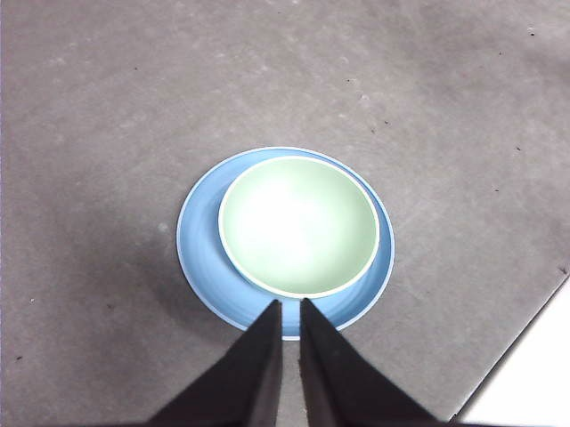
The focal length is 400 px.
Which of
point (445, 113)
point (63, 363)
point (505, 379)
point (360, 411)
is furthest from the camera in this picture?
point (445, 113)

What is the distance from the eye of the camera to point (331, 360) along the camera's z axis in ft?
0.28

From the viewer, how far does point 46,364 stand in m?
0.32

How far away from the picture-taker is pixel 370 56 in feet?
1.85

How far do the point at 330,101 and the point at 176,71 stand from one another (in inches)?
7.69

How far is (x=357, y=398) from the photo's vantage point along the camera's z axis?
0.235 ft

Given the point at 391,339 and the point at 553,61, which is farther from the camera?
the point at 553,61

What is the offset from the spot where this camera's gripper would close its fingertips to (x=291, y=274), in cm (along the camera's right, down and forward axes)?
(-0.1, 2.5, 24.3)

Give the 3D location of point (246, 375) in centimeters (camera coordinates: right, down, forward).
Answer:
(-0.9, 3.2, 8.0)

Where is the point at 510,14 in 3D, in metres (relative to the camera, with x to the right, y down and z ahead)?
(0.357, -0.326, 0.662)

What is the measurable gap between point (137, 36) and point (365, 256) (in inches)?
16.46

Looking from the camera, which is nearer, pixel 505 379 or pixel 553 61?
pixel 505 379

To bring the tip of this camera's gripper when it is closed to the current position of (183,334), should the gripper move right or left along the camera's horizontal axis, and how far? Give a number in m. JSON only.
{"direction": "left", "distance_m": 0.092}

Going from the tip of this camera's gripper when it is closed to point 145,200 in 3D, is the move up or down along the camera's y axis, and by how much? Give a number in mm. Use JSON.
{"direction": "up", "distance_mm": 43}

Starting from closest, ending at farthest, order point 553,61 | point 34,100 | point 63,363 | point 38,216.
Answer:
point 63,363 < point 38,216 < point 34,100 < point 553,61

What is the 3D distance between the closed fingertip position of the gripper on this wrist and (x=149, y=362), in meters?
0.25

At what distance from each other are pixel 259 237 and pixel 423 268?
0.539 feet

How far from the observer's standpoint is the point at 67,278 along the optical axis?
0.35 m

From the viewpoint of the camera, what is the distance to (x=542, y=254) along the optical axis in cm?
42.3

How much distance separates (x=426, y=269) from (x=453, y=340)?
6.9 cm

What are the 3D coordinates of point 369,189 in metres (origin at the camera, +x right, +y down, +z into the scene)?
(0.083, -0.026, 0.432)

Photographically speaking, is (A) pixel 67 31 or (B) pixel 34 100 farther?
(A) pixel 67 31

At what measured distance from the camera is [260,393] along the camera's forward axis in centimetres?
8.3

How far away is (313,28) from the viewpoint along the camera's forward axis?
1.909ft

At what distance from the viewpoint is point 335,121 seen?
1.603 feet

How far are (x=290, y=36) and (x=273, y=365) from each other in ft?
1.80

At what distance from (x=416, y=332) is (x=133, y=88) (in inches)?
16.15
